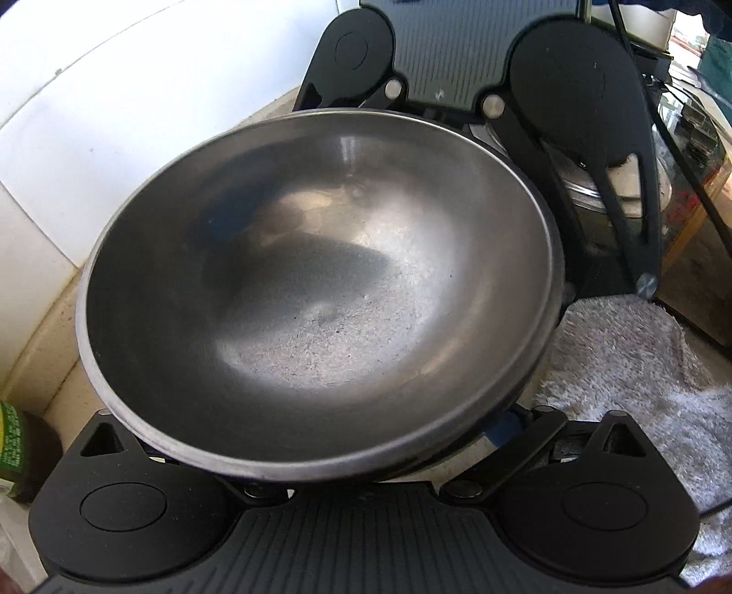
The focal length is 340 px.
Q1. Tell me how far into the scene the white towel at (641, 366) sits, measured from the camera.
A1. I'd estimate 14.3 cm.

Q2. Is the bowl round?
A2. Yes, it's round.

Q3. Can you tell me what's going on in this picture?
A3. A shiny metal bowl sits between black gripper jaws, with a fuzzy grey towel to the right and white tiles behind.

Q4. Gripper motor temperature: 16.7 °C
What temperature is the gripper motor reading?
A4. 16.7 °C

